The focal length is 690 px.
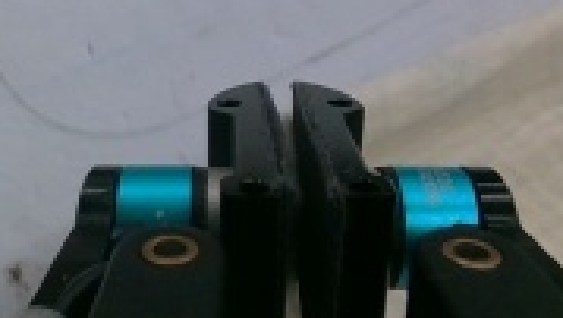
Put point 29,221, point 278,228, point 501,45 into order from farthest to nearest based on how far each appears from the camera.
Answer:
point 501,45
point 29,221
point 278,228

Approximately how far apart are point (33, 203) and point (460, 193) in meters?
0.09

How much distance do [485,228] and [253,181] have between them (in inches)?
1.09

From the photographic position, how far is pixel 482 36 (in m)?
0.20

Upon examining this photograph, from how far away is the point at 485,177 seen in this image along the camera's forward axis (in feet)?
0.29

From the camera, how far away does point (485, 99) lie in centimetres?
18.2

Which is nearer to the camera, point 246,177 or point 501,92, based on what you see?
point 246,177

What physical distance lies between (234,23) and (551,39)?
0.09 meters

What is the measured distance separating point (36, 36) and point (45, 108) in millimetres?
22

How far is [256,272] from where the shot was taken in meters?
0.08

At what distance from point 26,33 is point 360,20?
89 millimetres

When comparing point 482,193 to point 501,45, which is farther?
point 501,45

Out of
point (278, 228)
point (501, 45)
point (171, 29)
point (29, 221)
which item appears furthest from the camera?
point (501, 45)

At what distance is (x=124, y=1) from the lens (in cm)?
17.3

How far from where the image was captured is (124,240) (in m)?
0.07

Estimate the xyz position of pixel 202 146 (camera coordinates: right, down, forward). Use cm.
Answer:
(-1.8, -0.3, 15.4)

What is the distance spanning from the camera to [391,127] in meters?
0.17

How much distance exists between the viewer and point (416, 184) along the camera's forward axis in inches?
3.39

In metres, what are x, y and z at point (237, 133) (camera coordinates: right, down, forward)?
(-0.006, -0.004, 0.094)

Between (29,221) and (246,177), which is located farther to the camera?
(29,221)

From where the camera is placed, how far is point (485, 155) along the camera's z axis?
0.17 m

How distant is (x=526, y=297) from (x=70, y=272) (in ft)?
0.16

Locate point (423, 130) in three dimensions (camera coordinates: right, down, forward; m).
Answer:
(0.034, -0.007, 0.172)
